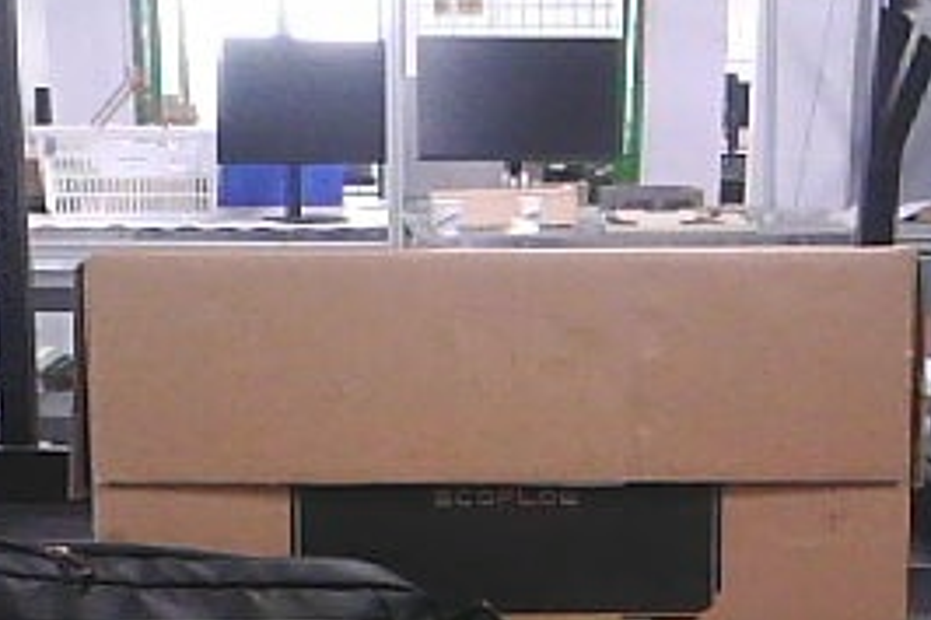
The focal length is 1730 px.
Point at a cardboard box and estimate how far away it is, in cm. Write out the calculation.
Pixel: (537, 390)
Edge pixels: (92, 443), (911, 443)
Size in pixels = 911 - 92 = 819 px
True size ≈ 44.8 cm
Distance from the camera = focal length · true size / size in pixels = 1730 · 44.8 / 819 = 94.6 cm
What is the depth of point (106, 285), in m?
0.939
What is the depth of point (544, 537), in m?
0.956
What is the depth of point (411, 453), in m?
0.944
